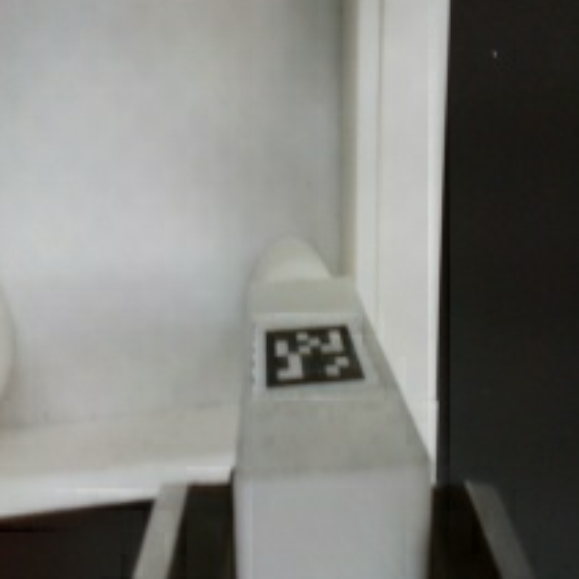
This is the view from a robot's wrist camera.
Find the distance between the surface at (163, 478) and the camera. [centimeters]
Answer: The camera is 14.0 centimeters from the surface at (163, 478).
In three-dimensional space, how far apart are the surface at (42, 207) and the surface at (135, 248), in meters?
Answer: It's about 0.031 meters.
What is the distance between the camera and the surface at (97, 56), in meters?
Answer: Around 0.146 meters.
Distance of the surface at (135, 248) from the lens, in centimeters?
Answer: About 15.5 centimeters.
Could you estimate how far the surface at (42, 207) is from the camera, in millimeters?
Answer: 151 millimeters from the camera.
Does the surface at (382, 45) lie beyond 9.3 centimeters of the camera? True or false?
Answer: True
